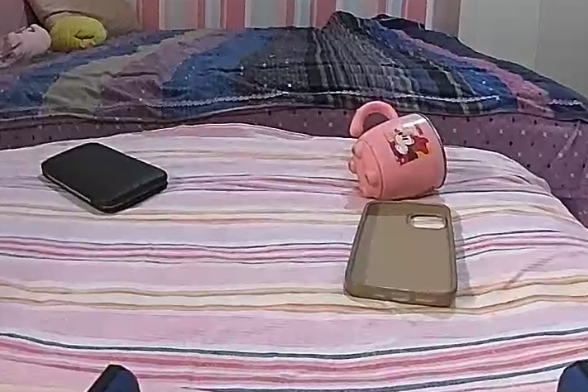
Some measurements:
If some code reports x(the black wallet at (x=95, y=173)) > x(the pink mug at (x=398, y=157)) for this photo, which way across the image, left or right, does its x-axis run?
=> left
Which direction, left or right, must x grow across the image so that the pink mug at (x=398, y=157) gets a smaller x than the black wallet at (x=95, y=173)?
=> left
